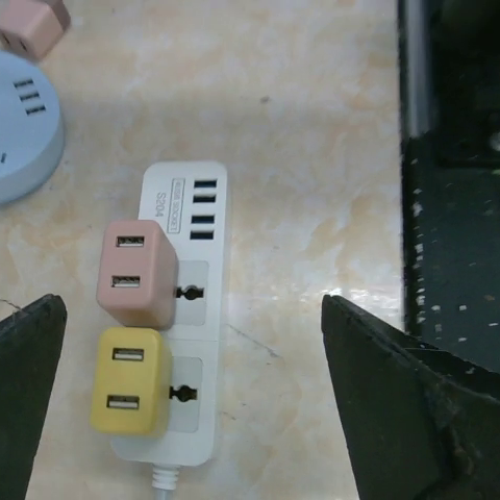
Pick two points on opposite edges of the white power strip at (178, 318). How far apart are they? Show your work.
True size ~ 15.6 cm
Edge pixels: (161, 464), (197, 162)
Apparent size = sqrt((197 - 161)**2 + (464 - 162)**2) = 304 px
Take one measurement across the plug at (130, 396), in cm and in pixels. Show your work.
True size ~ 3.9 cm
Edge pixels: (128, 435), (134, 329)
Apparent size = sqrt((134 - 128)**2 + (435 - 329)**2) = 106 px
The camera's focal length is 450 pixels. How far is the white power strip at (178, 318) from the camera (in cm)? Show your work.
Depth = focal length * true size / apparent size = 450 * 15.6 / 304 = 23.1 cm
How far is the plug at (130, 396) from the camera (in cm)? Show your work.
Depth = focal length * true size / apparent size = 450 * 3.9 / 106 = 16.6 cm
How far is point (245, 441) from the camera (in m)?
0.226
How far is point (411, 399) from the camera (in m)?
0.089
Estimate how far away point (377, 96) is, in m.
0.290
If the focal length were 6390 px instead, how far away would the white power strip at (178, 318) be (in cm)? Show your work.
Depth = focal length * true size / apparent size = 6390 * 15.6 / 304 = 327.9 cm
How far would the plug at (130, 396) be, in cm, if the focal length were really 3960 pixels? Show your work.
Depth = focal length * true size / apparent size = 3960 * 3.9 / 106 = 145.7 cm
